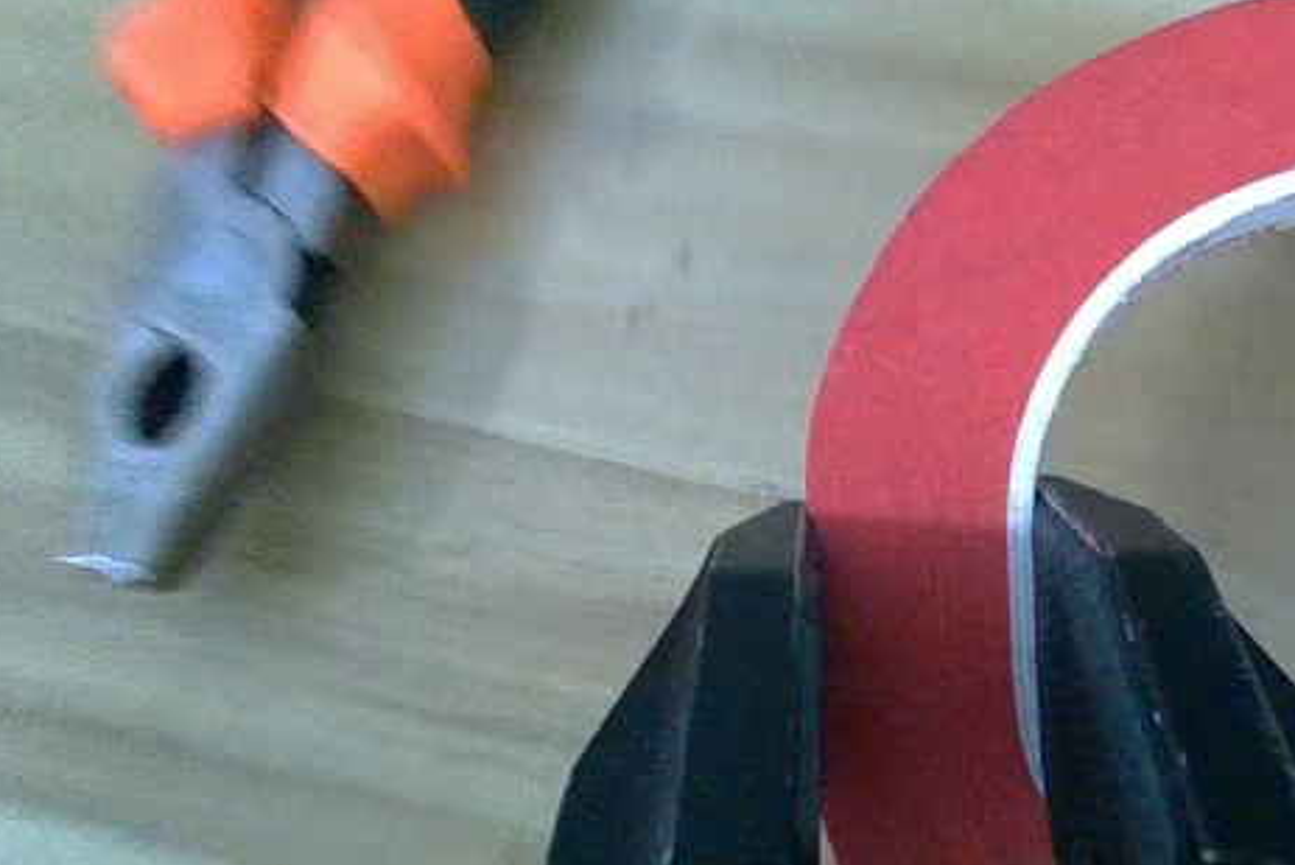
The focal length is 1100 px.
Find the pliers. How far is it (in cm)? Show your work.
Position in the image: (309, 127)
Endpoints: (113, 79), (408, 208)
Size in the image = √((408 − 113)² + (208 − 79)²) = 322 px
Actual size ≈ 4.0 cm
Depth = focal length × actual size / size in the image = 1100 × 4.0 / 322 = 13.7 cm
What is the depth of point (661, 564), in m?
0.133
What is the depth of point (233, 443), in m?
0.124
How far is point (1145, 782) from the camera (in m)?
0.064
